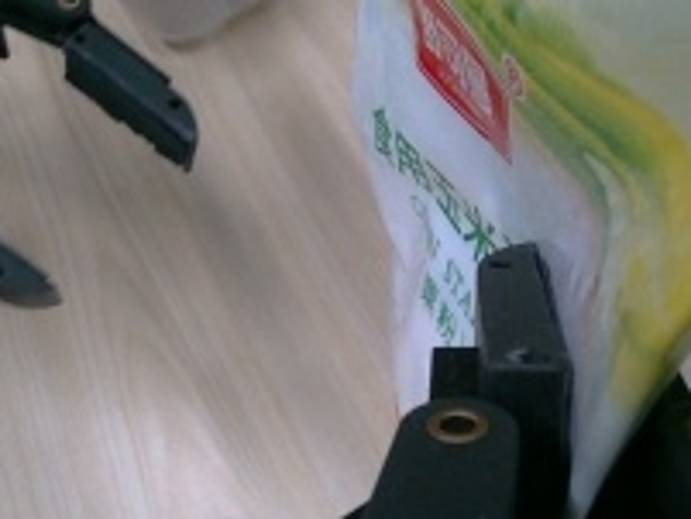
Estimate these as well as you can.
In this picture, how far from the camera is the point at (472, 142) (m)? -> 0.134 meters
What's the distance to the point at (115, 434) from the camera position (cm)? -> 27.4 centimeters
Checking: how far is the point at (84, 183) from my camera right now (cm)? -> 33.7 centimeters
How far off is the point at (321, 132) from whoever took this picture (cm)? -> 31.3 centimeters
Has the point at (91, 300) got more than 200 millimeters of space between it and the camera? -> yes
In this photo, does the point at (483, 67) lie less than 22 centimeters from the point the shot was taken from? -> yes
